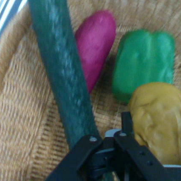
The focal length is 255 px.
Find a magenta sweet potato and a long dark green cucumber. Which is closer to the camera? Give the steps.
Magenta sweet potato: pixel (95, 46), depth ≈ 29.3 cm
Long dark green cucumber: pixel (59, 66), depth ≈ 24.9 cm
Comparison: 24.9 < 29.3
Answer: long dark green cucumber
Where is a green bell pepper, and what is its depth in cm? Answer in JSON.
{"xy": [144, 62], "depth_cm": 26.3}
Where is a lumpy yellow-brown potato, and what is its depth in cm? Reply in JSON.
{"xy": [164, 121], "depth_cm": 15.7}
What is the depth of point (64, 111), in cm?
25.7
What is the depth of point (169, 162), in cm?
14.8
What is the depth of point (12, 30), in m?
0.286
